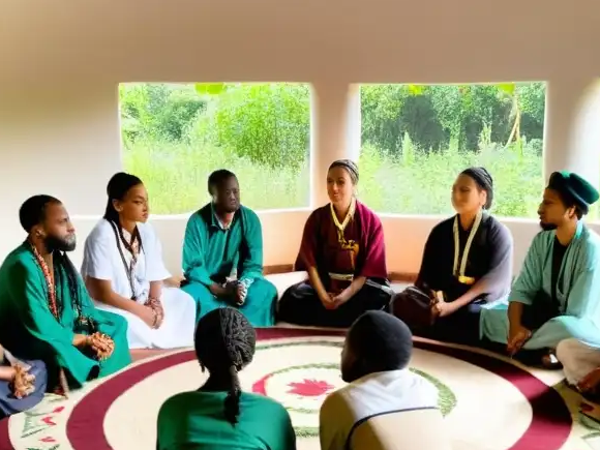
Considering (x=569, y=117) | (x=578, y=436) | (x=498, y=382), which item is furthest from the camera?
(x=569, y=117)

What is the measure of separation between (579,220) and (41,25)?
4.69 metres

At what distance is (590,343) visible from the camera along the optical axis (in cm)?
500

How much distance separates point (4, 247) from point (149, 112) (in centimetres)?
183

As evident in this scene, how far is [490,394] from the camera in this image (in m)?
4.98

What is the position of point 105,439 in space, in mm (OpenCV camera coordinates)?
(-933, 1025, 4349)

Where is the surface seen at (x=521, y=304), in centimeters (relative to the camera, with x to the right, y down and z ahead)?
(139, 50, 565)

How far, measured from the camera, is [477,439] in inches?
170

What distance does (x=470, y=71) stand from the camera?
25.7ft

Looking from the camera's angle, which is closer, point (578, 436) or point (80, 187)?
point (578, 436)

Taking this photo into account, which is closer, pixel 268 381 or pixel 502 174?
pixel 268 381

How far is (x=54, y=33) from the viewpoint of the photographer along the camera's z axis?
25.5ft

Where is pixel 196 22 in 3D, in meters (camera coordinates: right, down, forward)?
(-0.90, -1.76, 8.14)

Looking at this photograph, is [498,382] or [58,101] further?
[58,101]

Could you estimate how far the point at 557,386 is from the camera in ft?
16.6

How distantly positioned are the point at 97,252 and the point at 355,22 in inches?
140

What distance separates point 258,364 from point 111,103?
3.39m

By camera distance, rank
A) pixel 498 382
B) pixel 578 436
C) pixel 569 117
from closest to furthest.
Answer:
pixel 578 436
pixel 498 382
pixel 569 117

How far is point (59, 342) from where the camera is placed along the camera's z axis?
5.01 metres

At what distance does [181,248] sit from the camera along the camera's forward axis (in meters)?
8.47

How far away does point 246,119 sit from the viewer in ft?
29.5

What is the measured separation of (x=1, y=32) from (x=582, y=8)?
467cm

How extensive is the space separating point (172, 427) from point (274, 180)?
248 inches
